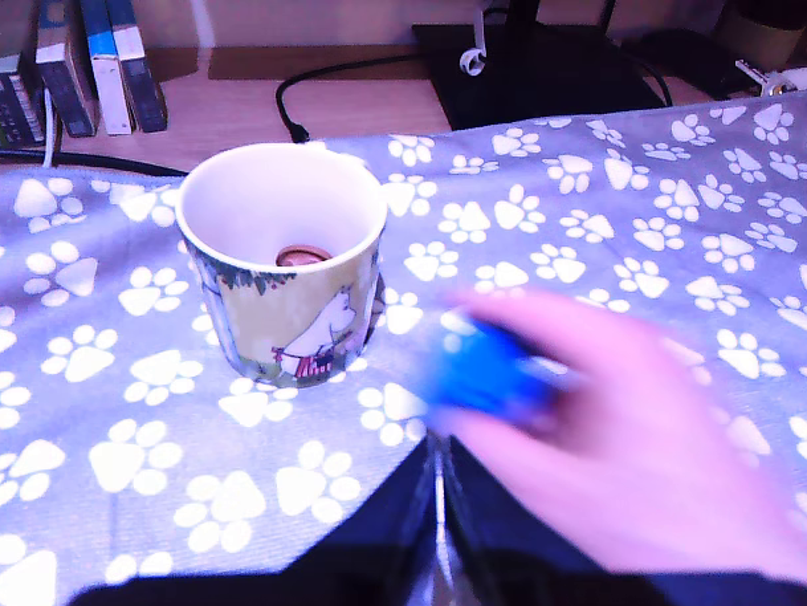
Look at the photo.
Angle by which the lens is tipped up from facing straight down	44 degrees
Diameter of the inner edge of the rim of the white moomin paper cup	8 centimeters
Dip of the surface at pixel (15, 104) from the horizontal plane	88 degrees
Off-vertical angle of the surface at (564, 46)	87 degrees
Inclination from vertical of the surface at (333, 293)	5 degrees
